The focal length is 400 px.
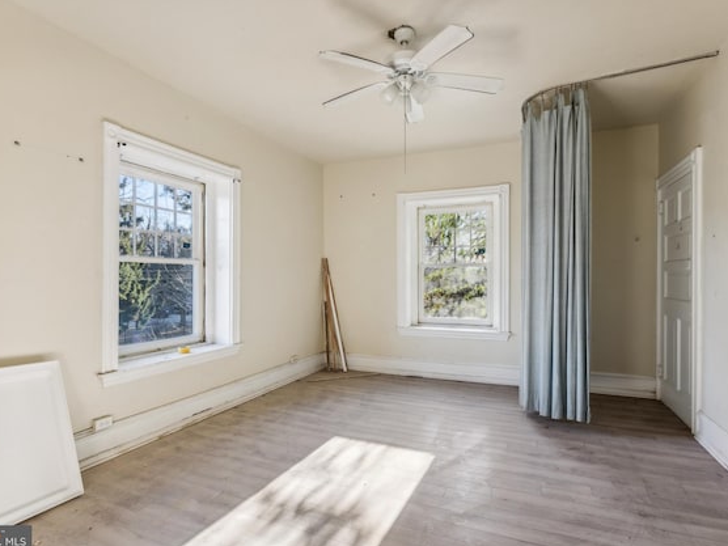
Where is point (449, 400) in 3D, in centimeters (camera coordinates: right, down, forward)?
(81, 120, 379)

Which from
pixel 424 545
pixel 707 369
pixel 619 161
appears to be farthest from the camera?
pixel 619 161

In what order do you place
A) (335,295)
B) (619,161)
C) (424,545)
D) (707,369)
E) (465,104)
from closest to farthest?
(424,545)
(707,369)
(465,104)
(619,161)
(335,295)

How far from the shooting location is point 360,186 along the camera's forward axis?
5.00 m

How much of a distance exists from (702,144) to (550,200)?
1.05 meters

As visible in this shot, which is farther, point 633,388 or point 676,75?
point 633,388

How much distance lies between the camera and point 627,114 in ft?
12.0

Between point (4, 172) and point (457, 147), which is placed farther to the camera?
point (457, 147)

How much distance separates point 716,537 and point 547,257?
6.18 feet

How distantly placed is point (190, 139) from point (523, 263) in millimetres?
2890

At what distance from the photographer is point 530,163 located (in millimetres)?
3266

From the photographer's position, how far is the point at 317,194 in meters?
5.07

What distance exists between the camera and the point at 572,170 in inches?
121

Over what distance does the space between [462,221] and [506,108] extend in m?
1.48

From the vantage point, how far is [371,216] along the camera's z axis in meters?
4.94

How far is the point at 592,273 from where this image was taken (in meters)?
4.07

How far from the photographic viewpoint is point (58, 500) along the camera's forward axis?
2014 millimetres

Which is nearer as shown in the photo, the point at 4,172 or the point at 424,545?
the point at 424,545

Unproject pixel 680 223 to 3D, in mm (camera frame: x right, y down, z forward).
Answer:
(2567, -404, 3295)

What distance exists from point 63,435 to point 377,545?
176cm

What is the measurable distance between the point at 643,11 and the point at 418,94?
1.27 metres

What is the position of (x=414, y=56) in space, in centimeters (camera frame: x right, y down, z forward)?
(28, -120, 225)

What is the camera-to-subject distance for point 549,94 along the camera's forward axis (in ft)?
10.5
